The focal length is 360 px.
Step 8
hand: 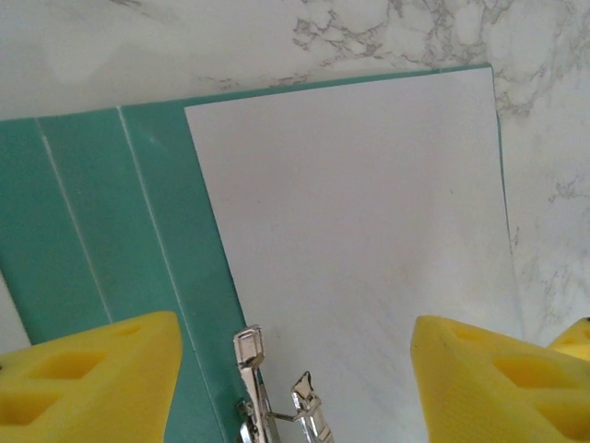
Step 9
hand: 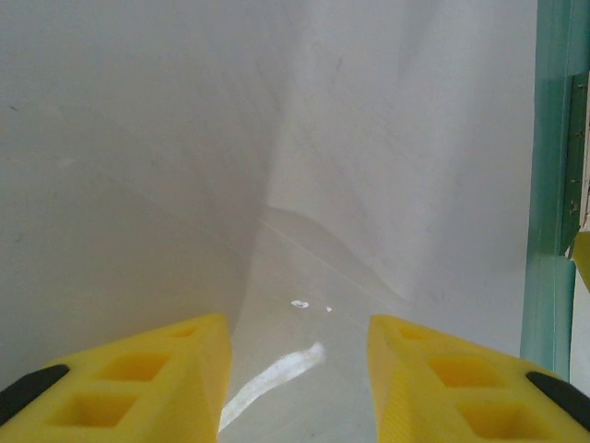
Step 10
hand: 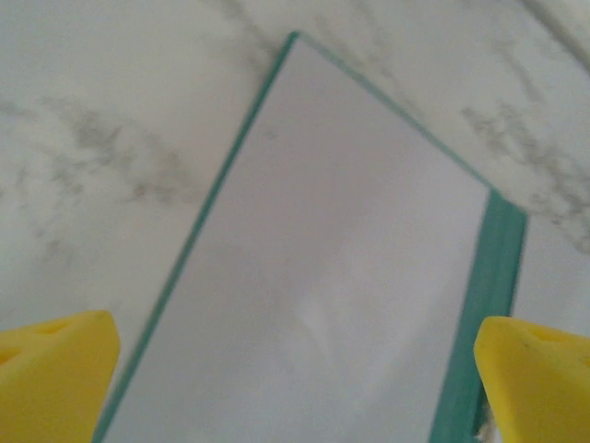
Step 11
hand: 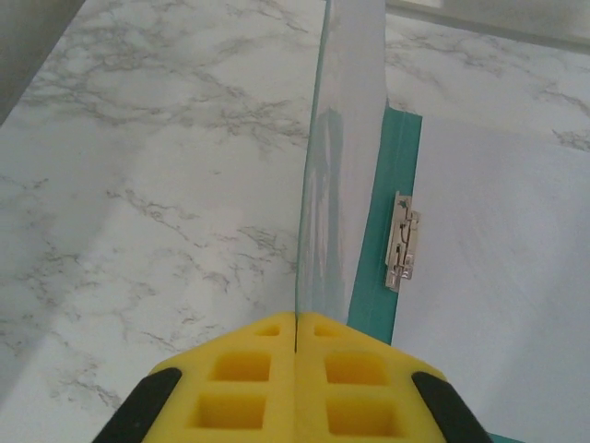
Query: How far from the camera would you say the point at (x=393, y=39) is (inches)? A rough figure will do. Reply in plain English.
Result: That's 18 inches.
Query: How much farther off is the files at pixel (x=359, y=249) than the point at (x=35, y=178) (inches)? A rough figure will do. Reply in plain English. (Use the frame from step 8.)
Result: Depth difference is 3 inches.
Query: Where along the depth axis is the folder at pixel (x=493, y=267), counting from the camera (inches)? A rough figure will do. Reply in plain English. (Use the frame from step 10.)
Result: Close to 12 inches.
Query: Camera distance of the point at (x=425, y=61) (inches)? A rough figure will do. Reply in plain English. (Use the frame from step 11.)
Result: 17 inches or so.
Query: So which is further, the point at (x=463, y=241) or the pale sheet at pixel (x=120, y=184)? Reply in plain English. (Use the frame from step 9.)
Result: I think the point at (x=463, y=241).
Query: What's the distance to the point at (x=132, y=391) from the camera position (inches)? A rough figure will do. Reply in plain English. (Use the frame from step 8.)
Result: About 3 inches from the camera.
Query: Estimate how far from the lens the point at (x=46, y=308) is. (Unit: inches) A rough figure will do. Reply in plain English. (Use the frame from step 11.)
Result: Roughly 12 inches from the viewpoint.
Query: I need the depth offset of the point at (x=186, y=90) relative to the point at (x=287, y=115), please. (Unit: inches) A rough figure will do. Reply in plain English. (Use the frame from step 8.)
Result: Just about -1 inch.
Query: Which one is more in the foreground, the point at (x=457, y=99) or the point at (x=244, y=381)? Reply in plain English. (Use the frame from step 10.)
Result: The closer one is the point at (x=244, y=381).
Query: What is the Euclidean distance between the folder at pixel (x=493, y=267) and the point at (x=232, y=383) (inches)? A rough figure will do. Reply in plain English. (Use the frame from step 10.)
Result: approx 10 inches
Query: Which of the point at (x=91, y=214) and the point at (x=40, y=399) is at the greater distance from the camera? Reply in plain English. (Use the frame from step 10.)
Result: The point at (x=91, y=214) is the farther one.
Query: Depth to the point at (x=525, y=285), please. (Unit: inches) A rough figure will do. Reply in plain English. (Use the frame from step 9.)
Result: The point at (x=525, y=285) sits about 7 inches away.
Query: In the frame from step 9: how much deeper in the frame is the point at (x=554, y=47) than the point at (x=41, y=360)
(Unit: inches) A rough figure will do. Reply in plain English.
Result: Something like 4 inches.
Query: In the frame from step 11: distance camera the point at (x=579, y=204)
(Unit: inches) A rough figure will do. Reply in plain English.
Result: I'd estimate 15 inches.
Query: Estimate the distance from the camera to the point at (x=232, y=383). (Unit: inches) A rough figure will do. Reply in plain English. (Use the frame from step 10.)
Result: I'd say 8 inches.
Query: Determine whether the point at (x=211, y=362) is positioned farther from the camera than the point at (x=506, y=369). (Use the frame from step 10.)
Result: yes
